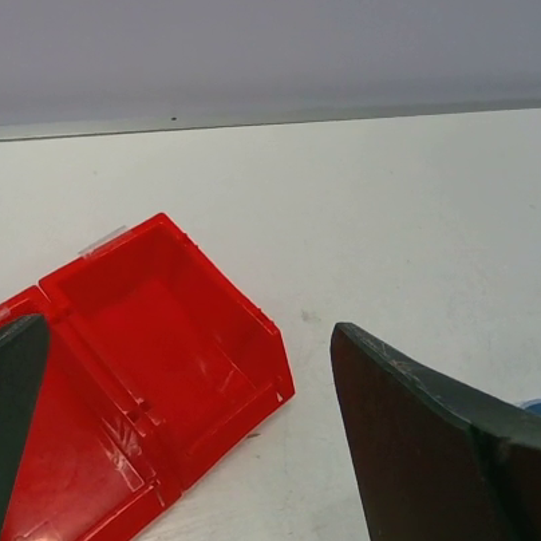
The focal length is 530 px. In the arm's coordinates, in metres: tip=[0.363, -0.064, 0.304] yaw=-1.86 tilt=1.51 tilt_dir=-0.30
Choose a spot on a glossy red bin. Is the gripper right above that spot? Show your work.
Glossy red bin: at (168, 332)
Spot straight below the gripper: (136, 508)
Error right in the image ≈ 0.017 m
Error up in the image ≈ 0.151 m
Image right, in the arm's axes = (cos(yaw), sin(yaw)) = (cos(-1.86), sin(-1.86)) = (-0.285, -0.958)
Image up, in the arm's axes = (-sin(yaw), cos(yaw)) = (0.958, -0.285)
Move = error right · image right + error up · image up = 0.017 · (-0.285, -0.958) + 0.151 · (0.958, -0.285) = (0.140, -0.059) m
New position = tip + move = (0.363, -0.064) + (0.140, -0.059) = (0.503, -0.123) m
Length of the move = √(0.140² + (-0.059)²) = 0.152 m
Lined up (within 0.02 m)? 0.152 ≥ 0.02, so no
